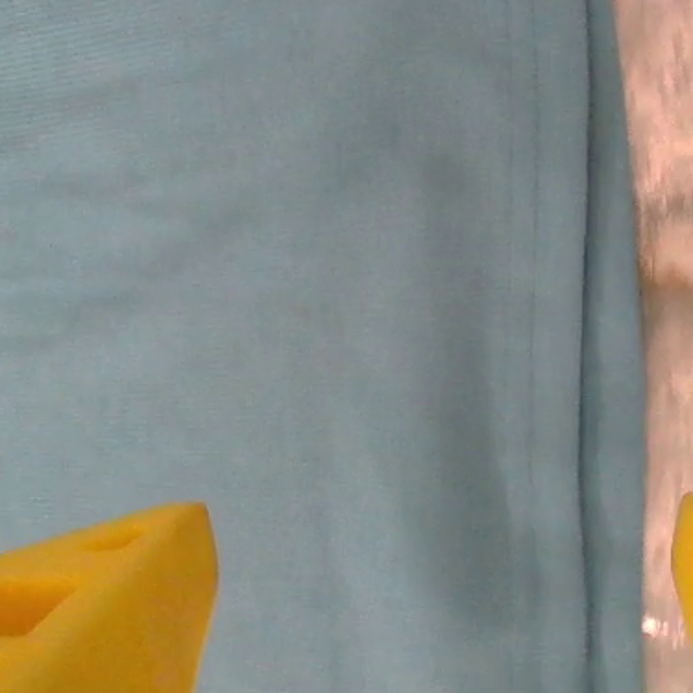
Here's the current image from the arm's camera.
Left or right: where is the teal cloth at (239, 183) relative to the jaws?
left
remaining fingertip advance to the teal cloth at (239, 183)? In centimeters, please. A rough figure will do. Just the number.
10
